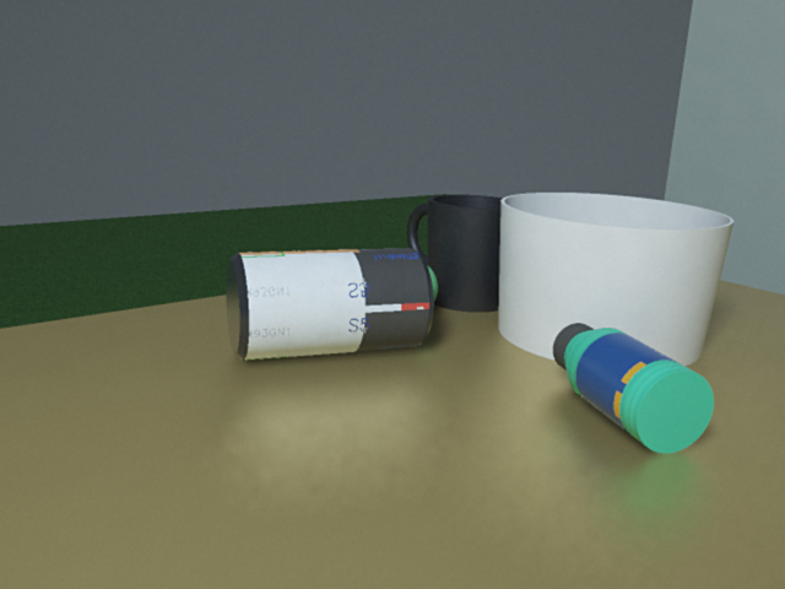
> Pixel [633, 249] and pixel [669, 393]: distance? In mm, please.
121
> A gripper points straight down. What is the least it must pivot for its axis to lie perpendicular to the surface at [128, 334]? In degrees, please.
0
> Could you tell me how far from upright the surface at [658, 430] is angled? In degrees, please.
0
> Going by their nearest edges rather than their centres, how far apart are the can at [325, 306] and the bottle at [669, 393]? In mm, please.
77
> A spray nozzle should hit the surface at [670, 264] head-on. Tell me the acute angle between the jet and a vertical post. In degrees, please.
86
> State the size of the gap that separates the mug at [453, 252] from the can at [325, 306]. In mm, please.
70
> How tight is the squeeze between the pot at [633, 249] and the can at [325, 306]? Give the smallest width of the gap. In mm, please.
64
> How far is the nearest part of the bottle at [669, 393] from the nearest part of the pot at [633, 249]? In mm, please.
18
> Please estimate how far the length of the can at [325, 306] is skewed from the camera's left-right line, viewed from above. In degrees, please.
20
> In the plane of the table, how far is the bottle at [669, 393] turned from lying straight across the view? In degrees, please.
74
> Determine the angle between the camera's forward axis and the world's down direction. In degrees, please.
75
